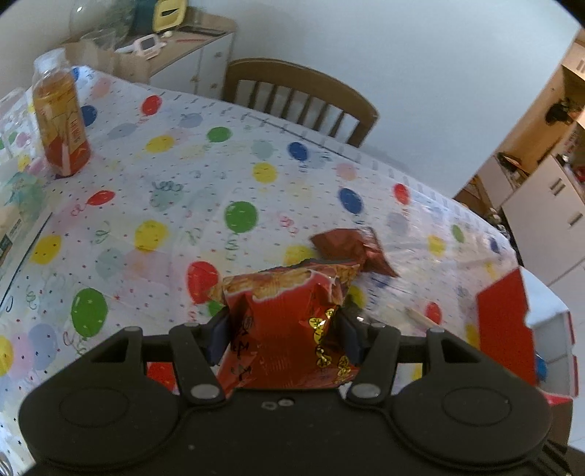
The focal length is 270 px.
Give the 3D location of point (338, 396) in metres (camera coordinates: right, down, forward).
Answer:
(0.012, 0.036, 0.059)

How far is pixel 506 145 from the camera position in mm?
2063

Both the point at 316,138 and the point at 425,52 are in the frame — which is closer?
the point at 316,138

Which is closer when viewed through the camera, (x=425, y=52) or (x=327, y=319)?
(x=327, y=319)

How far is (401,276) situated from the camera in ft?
1.222

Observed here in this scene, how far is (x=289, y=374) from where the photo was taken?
12.6 cm

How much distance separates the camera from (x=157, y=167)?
0.348 m

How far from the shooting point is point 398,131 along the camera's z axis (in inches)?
41.85

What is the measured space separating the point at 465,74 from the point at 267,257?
1.115 meters

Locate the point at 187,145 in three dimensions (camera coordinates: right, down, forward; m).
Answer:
(-0.158, -0.162, 0.387)

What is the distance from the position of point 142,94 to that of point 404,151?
1.116 meters

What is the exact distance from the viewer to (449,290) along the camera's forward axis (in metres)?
0.391

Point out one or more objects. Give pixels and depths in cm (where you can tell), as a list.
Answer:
- box (504, 329): 31.1 cm
- red chip bag (285, 318): 12.8 cm
- balloon-print tablecloth (164, 204): 31.8 cm
- orange drink bottle (60, 121)
- dark red packet (347, 249): 30.4 cm

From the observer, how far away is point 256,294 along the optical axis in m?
0.133

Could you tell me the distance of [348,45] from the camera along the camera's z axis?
2.634 ft

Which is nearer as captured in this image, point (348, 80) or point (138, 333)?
point (138, 333)

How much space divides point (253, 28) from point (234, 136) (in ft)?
2.494

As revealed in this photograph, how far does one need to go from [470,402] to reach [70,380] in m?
0.105
